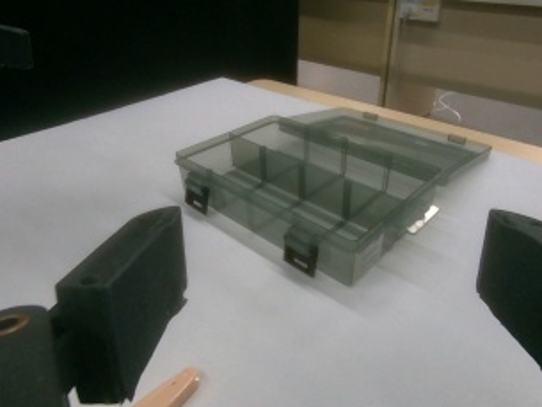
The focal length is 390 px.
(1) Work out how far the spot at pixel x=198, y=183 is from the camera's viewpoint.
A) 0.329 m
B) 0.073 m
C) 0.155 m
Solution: A)
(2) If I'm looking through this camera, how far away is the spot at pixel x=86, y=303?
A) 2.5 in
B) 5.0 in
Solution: A)
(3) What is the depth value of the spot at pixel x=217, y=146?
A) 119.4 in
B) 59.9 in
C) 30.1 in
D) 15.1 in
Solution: D)
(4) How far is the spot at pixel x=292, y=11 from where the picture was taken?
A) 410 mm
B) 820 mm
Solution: B)
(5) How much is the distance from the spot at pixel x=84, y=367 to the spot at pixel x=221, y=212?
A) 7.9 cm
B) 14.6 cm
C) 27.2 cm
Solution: C)
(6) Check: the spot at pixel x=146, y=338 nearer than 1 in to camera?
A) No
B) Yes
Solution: A)
